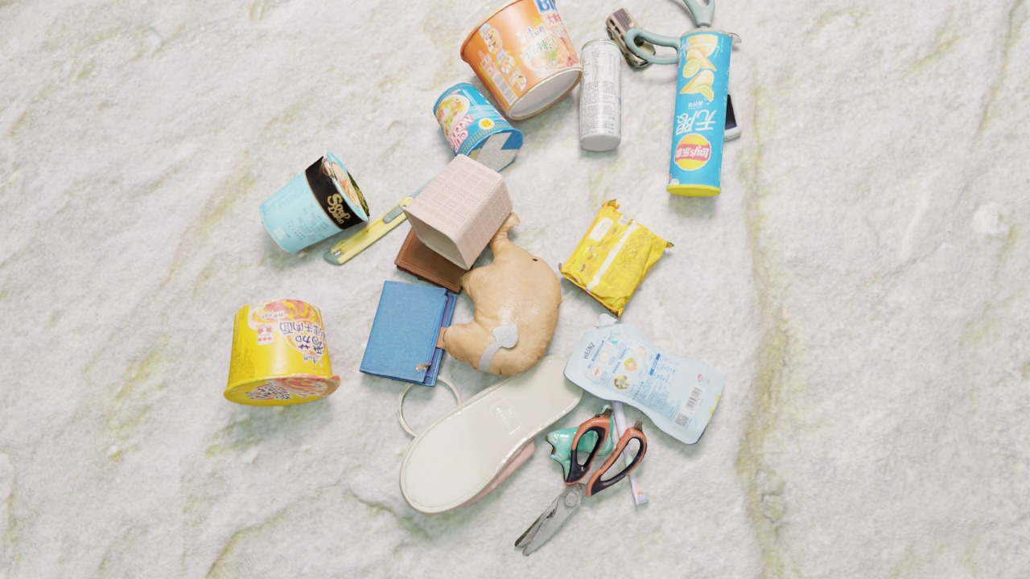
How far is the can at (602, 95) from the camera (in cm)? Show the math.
Edge pixels: (601, 39), (599, 151)
Actual span ≈ 15.7 cm
Span in pixels = sqrt((601 - 599)^2 + (151 - 39)^2) = 112 px
Focal length ≈ 740 px
Distance = focal length * actual span / span in pixels = 740 * 15.7 / 112 = 103.7 cm
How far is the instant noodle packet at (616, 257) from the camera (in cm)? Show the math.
Edge pixels: (640, 223), (588, 294)
Actual span ≈ 11.7 cm
Span in pixels = sqrt((640 - 588)^2 + (294 - 223)^2) = 88 px
Distance = focal length * actual span / span in pixels = 740 * 11.7 / 88 = 98.4 cm
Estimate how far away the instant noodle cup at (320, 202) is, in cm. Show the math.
Edge pixels: (272, 239), (355, 181)
Actual span ≈ 13.7 cm
Span in pixels = sqrt((355 - 272)^2 + (239 - 181)^2) = 101 px
Distance = focal length * actual span / span in pixels = 740 * 13.7 / 101 = 100.4 cm
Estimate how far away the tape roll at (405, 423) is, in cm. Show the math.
Edge pixels: (399, 423), (452, 382)
Actual span ≈ 8.9 cm
Span in pixels = sqrt((452 - 399)^2 + (423 - 382)^2) = 67 px
Distance = focal length * actual span / span in pixels = 740 * 8.9 / 67 = 98.3 cm
